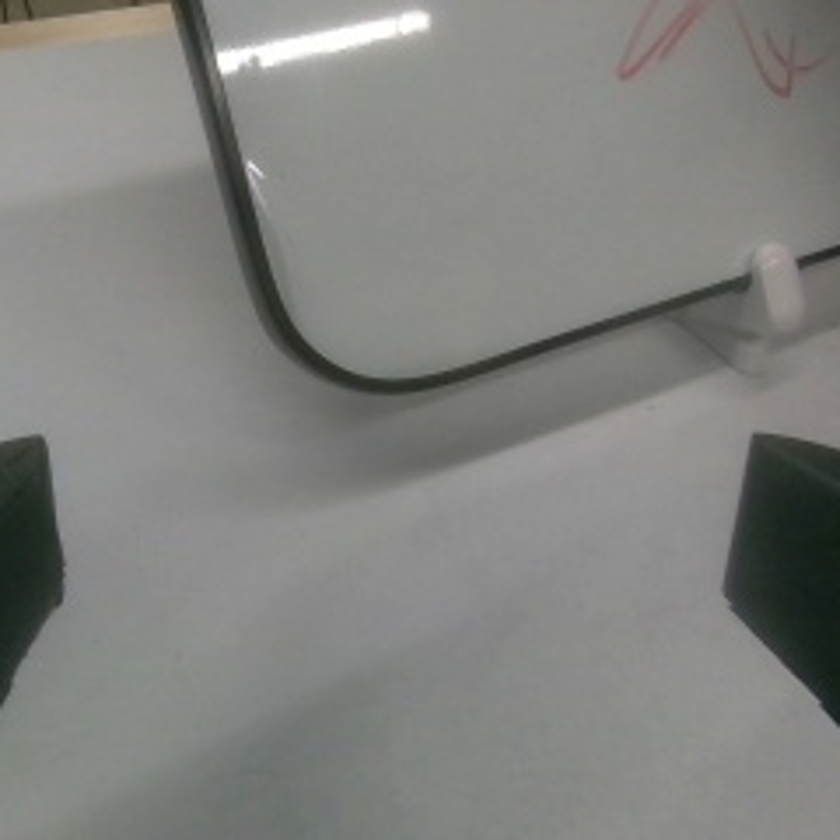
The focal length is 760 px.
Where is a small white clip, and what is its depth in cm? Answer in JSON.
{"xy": [736, 323], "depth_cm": 20.5}
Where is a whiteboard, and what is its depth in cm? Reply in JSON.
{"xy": [516, 166], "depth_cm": 17.0}
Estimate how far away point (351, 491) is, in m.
0.180
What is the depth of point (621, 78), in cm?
17.8
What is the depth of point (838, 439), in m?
0.196
